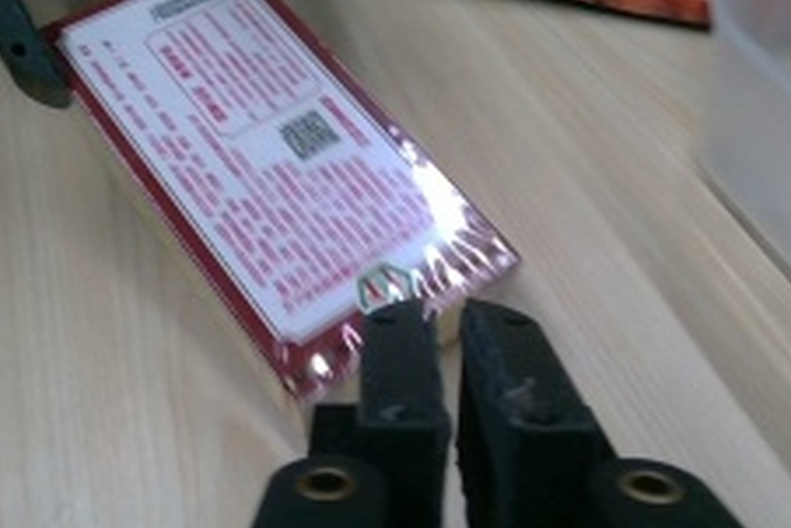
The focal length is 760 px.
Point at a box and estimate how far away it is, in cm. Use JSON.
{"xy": [271, 169], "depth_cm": 17.6}
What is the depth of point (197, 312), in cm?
20.3
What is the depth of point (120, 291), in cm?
21.1
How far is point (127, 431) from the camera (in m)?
0.184
